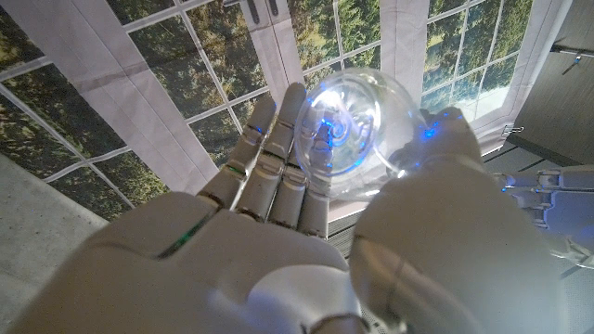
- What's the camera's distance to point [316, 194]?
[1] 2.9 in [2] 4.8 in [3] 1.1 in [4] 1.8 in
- 2
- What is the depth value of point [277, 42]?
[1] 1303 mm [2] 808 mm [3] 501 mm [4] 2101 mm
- 3
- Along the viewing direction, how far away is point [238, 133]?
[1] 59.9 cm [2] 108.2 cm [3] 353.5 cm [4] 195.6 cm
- 1
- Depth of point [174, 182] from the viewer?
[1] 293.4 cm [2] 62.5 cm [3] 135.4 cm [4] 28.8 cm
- 2
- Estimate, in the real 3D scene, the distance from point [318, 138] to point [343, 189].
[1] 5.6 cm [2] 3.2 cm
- 2
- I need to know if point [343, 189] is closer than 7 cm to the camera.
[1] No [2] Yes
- 1
